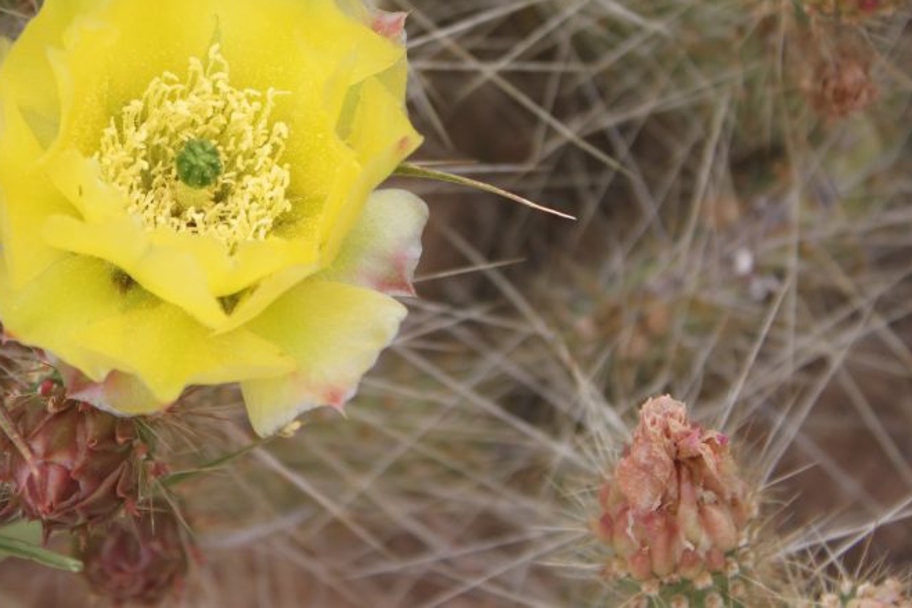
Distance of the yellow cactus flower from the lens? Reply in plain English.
I'd say 27.0 centimetres.

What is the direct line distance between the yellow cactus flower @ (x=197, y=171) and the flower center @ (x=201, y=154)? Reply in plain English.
Looks like 0.2 centimetres.

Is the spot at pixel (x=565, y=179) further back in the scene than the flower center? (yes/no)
Yes.

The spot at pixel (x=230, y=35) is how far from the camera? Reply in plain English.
It's about 27.3 centimetres away.

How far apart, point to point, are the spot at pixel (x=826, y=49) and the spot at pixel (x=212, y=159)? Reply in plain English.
roughly 11.2 centimetres

